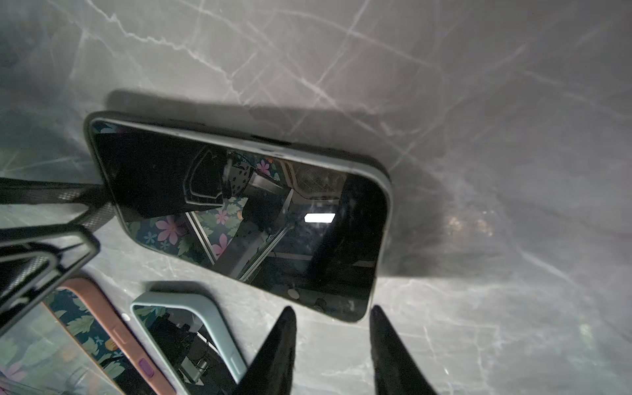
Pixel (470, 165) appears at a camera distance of 8 centimetres.
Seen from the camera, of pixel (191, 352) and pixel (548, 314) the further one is pixel (191, 352).
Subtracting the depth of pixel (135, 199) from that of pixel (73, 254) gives -2 centimetres.
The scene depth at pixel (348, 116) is 9 centimetres.
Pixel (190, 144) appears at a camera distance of 10 centimetres.
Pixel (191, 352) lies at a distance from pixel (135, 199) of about 12 centimetres.
